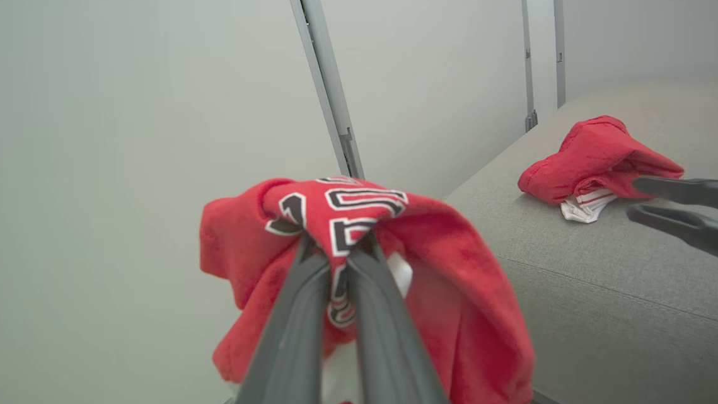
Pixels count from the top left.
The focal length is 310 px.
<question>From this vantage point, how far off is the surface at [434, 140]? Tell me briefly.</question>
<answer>Roughly 40.6 inches.</answer>
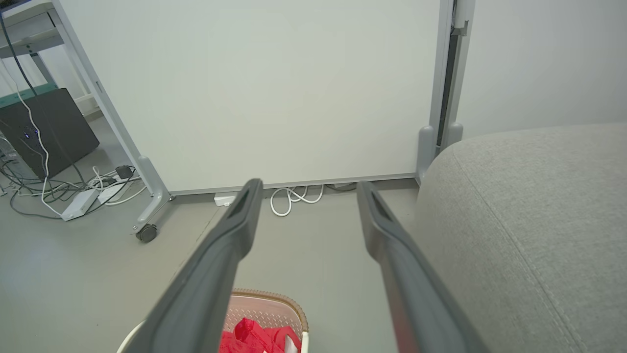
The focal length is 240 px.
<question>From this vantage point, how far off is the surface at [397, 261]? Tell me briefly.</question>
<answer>Roughly 2.7 inches.</answer>
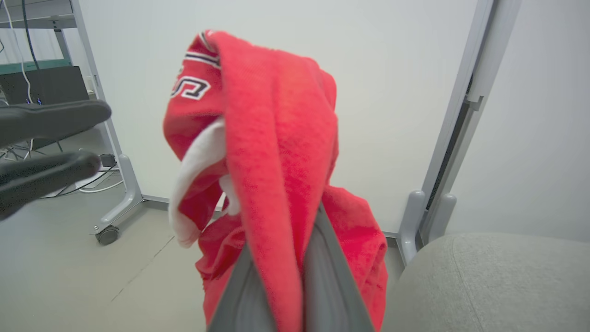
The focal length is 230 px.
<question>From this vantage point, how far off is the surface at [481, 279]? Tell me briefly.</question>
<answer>Roughly 10.5 inches.</answer>
